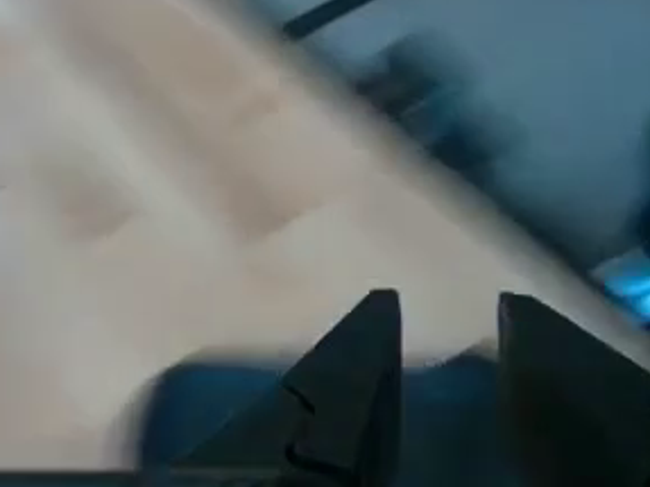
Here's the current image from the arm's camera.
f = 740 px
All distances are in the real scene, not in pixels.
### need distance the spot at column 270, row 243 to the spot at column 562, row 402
31.0 cm

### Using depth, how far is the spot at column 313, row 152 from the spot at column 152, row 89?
11.0 cm

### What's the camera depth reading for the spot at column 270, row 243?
38.0 cm

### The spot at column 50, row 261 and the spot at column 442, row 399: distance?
20.9 cm

